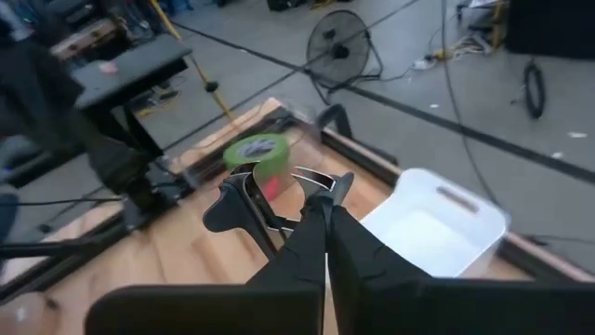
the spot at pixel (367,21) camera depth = 3.31 m
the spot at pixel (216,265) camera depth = 0.50 m
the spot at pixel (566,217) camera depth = 1.20 m
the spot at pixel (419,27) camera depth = 2.81 m
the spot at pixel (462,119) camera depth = 1.78 m
